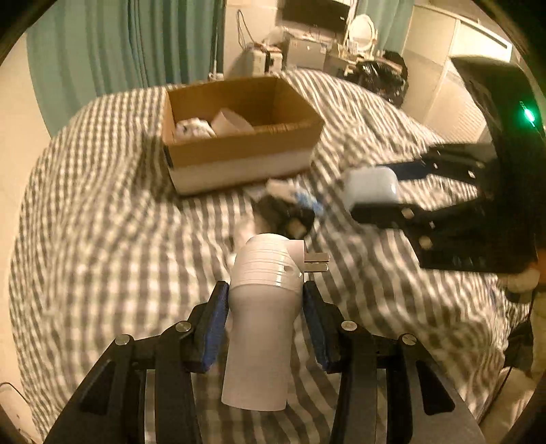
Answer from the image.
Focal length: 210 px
**Please compare the surface at (367, 334) and the open cardboard box near (239, 154) and say which is nearer to the camera.**
surface at (367, 334)

**Give me the range from the camera to the surface at (424, 316). In m, please. Round it.**
0.14

**0.08 m — is the surface at (97, 318) closer than that to the camera? Return a boolean.**
False

**Identify whichever of the surface at (204, 131) and the surface at (294, 345) lies farther from the camera.**
surface at (204, 131)

**depth check: the surface at (283, 224) beyond the surface at (241, 328)? Return a boolean.**
True

**Distance, the surface at (294, 345) to the open cardboard box near (239, 154)? In m, please. Round it.**
0.23

**How far is the surface at (283, 224) from the surface at (97, 318)? In m, please. Round it.**
0.21

